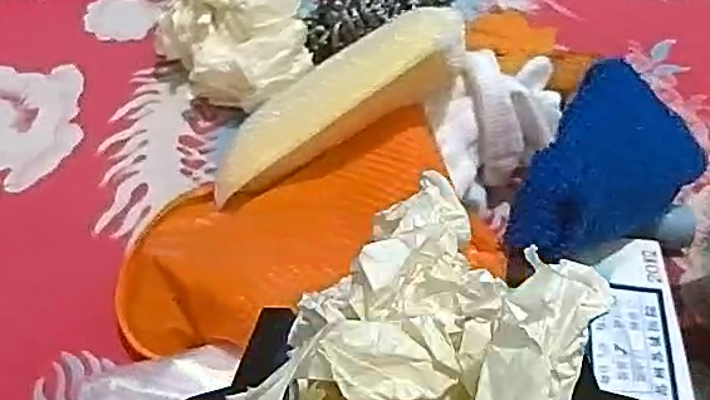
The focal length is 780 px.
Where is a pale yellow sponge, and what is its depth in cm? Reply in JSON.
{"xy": [409, 61], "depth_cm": 22.1}
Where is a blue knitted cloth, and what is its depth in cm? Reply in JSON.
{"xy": [617, 162], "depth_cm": 21.2}
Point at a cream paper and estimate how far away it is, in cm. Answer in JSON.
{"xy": [226, 22], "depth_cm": 27.5}
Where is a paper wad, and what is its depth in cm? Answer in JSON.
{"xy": [429, 379], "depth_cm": 9.3}
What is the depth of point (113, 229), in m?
0.242
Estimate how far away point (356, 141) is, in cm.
23.8
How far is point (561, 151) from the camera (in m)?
0.205
